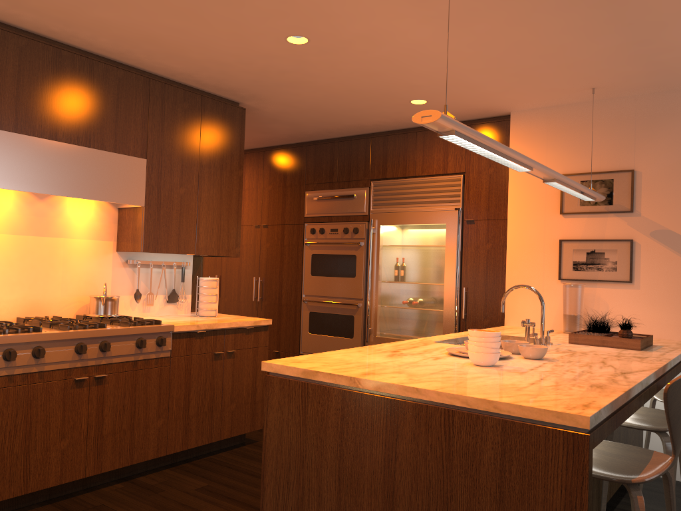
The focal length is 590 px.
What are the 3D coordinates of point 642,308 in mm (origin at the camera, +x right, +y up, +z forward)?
(2065, -361, 4030)

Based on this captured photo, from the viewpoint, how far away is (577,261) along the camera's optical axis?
428cm

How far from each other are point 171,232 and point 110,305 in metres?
0.64

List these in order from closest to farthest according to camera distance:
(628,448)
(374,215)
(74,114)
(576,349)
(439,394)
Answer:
(439,394) → (628,448) → (576,349) → (74,114) → (374,215)

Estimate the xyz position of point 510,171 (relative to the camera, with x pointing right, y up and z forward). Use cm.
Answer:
(133, 65, 463)

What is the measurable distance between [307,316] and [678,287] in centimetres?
323

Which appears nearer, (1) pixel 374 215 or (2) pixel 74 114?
(2) pixel 74 114

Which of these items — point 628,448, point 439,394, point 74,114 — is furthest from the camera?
point 74,114

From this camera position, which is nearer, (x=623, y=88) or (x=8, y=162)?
(x=8, y=162)

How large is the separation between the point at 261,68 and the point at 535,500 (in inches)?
120

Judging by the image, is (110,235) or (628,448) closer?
(628,448)

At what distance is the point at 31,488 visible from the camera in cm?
303

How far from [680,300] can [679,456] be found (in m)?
1.45

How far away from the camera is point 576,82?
3879mm

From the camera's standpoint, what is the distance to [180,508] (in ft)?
10.3

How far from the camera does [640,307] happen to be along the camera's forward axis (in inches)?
159

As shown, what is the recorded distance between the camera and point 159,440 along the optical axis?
12.0ft

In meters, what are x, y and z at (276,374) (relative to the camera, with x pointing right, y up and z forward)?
(-0.26, -0.48, 2.39)

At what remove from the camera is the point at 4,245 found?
3.52 meters

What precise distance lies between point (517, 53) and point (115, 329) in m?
2.80

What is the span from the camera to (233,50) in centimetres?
354

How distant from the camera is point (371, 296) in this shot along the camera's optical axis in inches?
212

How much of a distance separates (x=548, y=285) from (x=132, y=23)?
3.30 m
